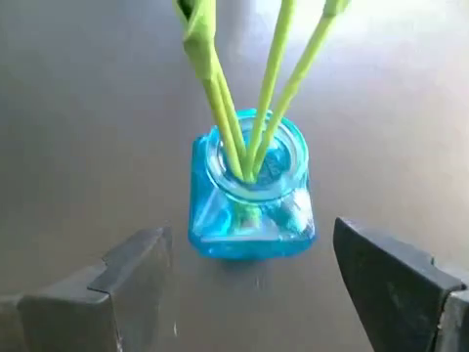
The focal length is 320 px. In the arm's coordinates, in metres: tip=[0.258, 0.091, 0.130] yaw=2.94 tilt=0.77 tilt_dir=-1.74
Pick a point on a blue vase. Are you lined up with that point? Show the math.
Blue vase: at (251, 191)
Where the gripper would land if lowered vertically: (251, 277)
Offset right in the picture ≈ -0.003 m
Offset up in the picture ≈ 0.024 m
Picture right, in the arm's axes = (cos(yaw), sin(yaw)) = (cos(2.94), sin(2.94)) = (-0.980, 0.200)
Picture up, in the arm's axes = (-sin(yaw), cos(yaw)) = (-0.200, -0.980)
Move = offset right × picture right + offset up × picture up = -0.003 × (-0.980, 0.200) + 0.024 × (-0.200, -0.980) = (-0.002, -0.024) m
Goal = tip + move = (0.258, 0.091) + (-0.002, -0.024) = (0.256, 0.067) m
Distance to move = √((-0.002)² + (-0.024)²) = 0.024 m
Lined up (within 0.02 m)? 0.024 ≥ 0.02, so no
